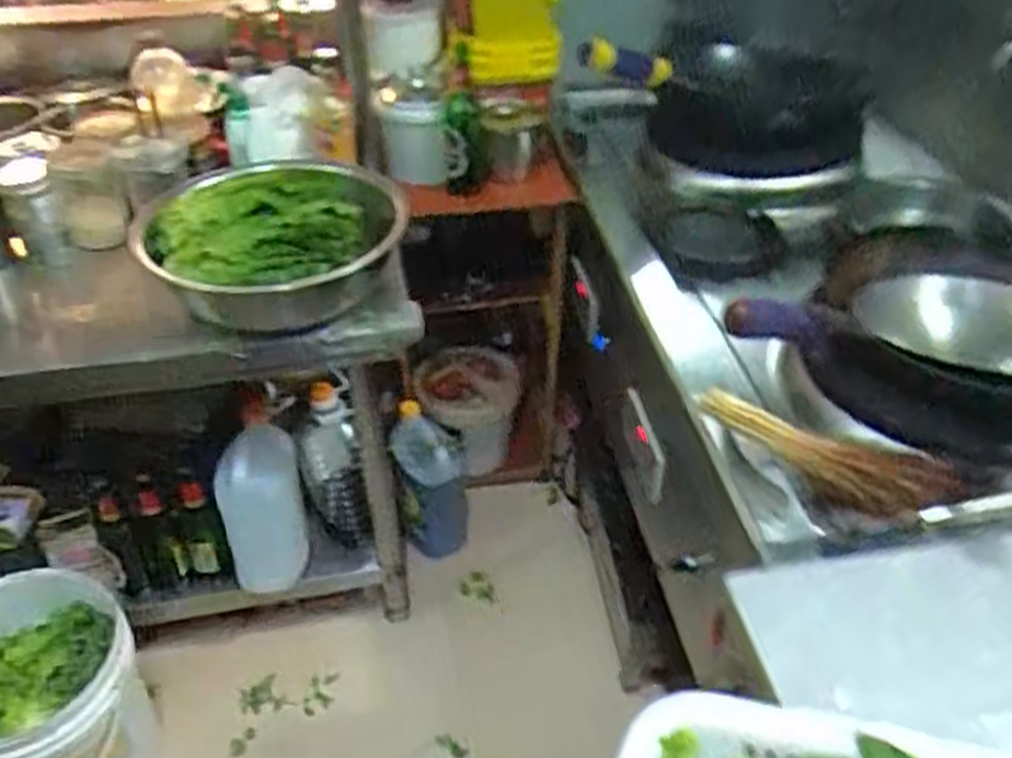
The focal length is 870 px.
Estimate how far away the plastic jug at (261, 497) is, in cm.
156.3
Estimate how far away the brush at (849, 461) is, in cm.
99.5
